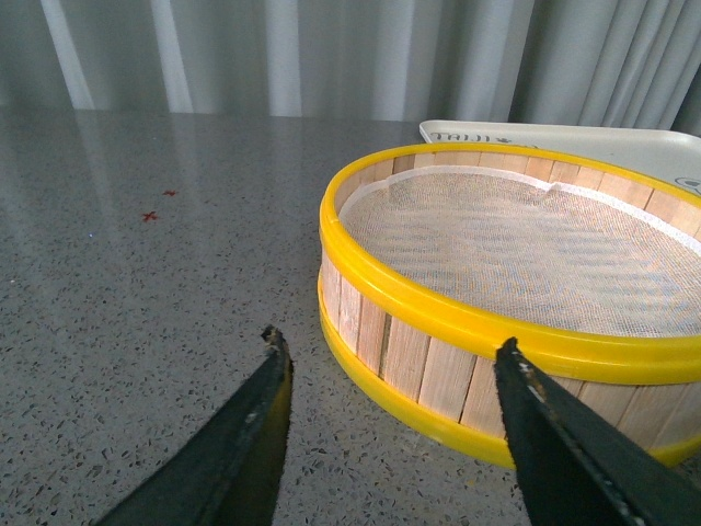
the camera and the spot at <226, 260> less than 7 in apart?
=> No.
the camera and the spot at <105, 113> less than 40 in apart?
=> Yes.
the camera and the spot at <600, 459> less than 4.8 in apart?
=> Yes.
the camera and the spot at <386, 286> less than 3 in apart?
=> No.
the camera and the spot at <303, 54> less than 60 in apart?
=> Yes.
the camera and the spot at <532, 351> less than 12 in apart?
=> Yes.
